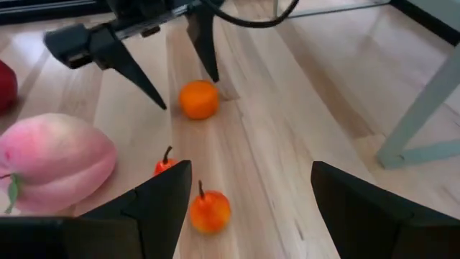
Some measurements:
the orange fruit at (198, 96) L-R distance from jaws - 4.5 cm to the left
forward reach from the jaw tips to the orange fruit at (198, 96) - 14.3 cm
